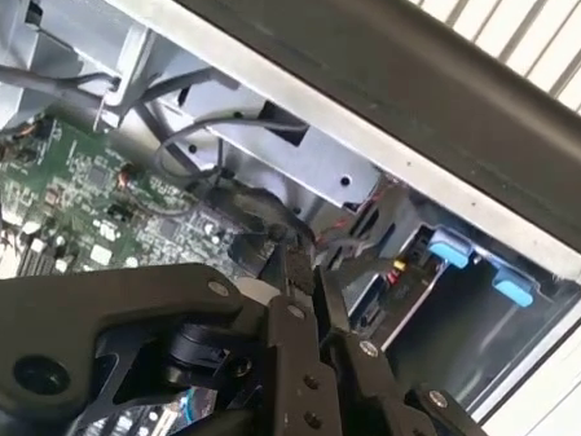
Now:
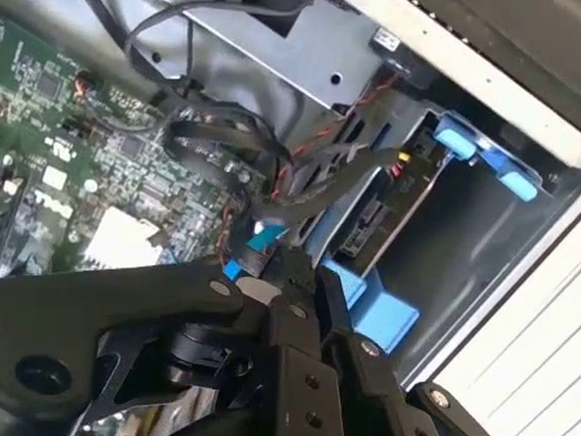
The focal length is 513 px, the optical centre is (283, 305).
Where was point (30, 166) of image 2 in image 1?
[80, 244]
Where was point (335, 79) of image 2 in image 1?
[345, 181]
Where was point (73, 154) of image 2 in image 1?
[117, 234]
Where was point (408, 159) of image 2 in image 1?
[403, 268]
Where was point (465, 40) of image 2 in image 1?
[448, 169]
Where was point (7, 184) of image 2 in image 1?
[58, 262]
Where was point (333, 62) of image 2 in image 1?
[341, 167]
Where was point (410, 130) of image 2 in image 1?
[406, 240]
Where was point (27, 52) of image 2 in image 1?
[80, 149]
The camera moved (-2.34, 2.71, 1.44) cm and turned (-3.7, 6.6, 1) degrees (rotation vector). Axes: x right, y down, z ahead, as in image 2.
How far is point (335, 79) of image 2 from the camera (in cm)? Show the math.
In image 1: (345, 181)
Lens distortion: small
Without the rotation = (345, 181) rotated by (3.7, -6.6, -1) degrees = (284, 146)
Shift in y = 146 − 79 = 67 px
Pixels from centre = 146 − 305 = -159 px
Depth = (focal length × move down − pixels from centre × move ahead) / shift = (513 × 2.71 − (-159) × 1.44) / 67 = (1390.23 − (-228.96)) / 67 = 1619.19 / 67 = 24.2 cm
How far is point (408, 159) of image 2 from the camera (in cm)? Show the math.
In image 1: (403, 268)
Lens distortion: small
Without the rotation = (403, 268) rotated by (3.7, -6.6, -1) degrees = (342, 234)
Shift in y = 234 − 159 = 75 px
Pixels from centre = 234 − 305 = -71 px
Depth = (focal length × move down − pixels from centre × move ahead) / shift = (513 × 2.71 − (-71) × 1.44) / 75 = (1390.23 − (-102.24)) / 75 = 1492.47 / 75 = 19.9 cm
